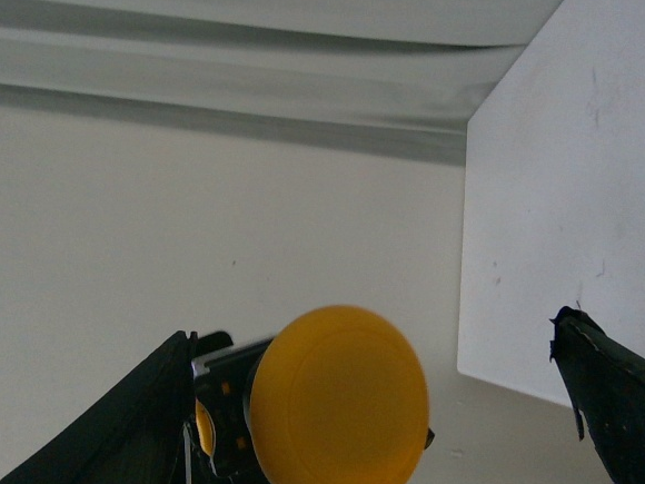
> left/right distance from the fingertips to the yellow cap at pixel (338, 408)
left by 4 mm
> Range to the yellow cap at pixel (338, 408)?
78 mm
